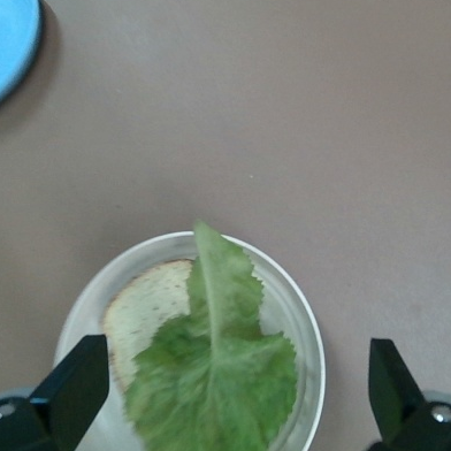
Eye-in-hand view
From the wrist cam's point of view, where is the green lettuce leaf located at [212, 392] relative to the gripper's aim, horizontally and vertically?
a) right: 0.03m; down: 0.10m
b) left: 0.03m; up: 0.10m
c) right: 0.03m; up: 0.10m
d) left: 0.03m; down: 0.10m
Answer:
d) left: 0.03m; down: 0.10m
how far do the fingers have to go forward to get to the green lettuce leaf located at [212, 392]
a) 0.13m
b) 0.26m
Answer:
a) 0.13m
